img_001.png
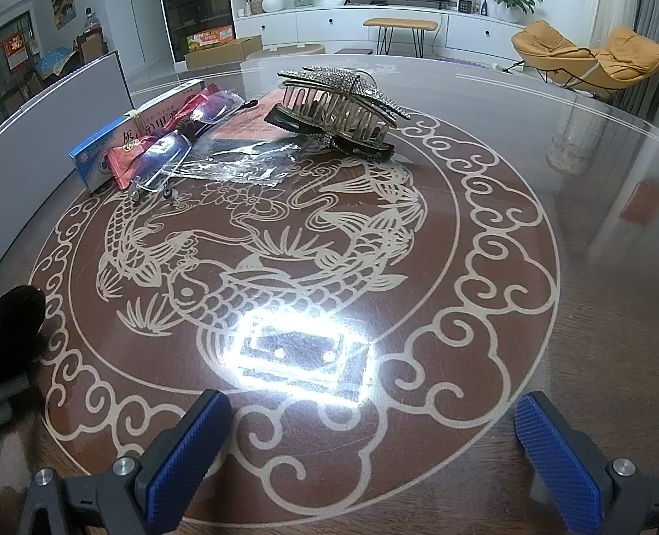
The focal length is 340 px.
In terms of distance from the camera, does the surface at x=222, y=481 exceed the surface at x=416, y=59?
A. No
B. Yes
A
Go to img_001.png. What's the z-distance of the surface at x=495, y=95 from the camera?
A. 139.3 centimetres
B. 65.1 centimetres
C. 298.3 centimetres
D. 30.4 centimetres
D
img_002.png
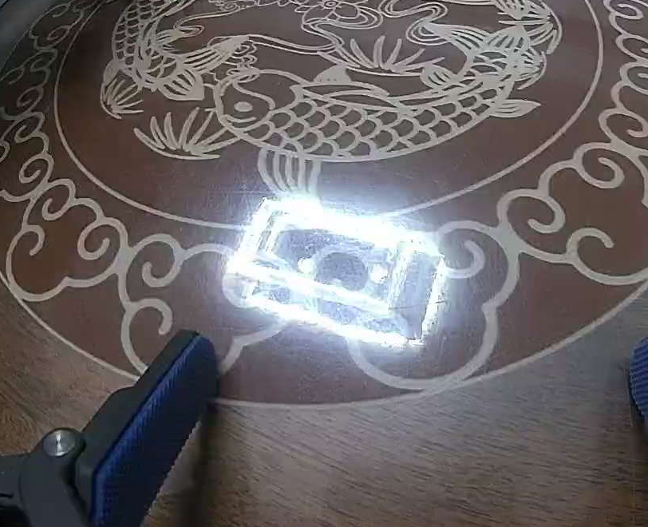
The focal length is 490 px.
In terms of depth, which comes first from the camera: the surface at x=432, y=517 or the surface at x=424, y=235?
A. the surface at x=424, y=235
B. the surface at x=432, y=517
B
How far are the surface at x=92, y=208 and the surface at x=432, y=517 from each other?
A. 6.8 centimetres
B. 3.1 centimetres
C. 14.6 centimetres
C
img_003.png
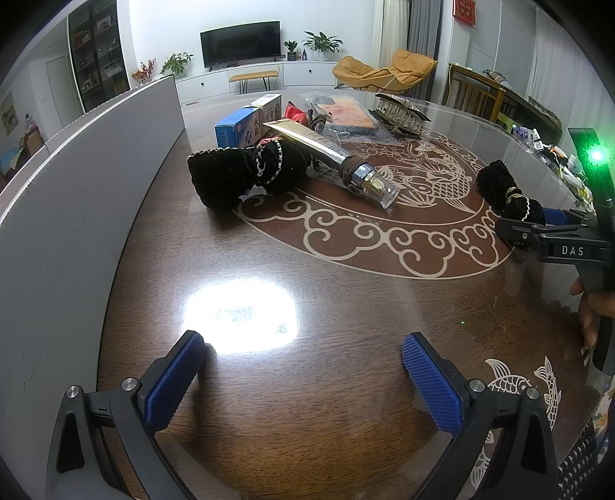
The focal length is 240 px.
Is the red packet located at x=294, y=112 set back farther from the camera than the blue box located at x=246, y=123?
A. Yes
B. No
A
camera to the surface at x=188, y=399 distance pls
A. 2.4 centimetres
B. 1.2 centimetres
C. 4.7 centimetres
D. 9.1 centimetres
D
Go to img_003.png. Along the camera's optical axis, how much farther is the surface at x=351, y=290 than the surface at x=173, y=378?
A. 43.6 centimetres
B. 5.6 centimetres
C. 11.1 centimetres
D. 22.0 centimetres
B
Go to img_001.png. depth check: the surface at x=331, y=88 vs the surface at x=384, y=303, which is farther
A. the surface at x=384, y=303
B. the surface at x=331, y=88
B
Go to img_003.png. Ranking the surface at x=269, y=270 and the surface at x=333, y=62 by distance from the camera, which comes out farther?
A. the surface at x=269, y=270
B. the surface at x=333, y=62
B
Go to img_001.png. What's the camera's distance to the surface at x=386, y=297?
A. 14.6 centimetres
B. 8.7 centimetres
A
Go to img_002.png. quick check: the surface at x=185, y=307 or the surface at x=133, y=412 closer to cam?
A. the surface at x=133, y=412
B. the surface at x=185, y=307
A
